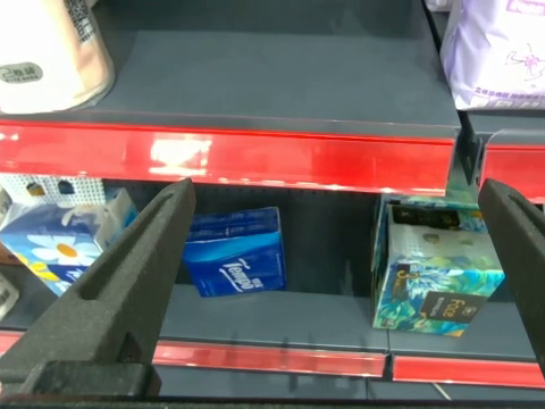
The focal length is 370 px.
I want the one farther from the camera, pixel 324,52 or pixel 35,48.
pixel 324,52
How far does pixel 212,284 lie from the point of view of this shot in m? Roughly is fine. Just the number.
0.62
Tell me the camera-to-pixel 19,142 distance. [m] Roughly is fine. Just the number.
0.29
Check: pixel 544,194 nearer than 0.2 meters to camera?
Nope.
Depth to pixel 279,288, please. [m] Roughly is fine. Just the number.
0.64
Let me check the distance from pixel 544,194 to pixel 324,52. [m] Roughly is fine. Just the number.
0.21
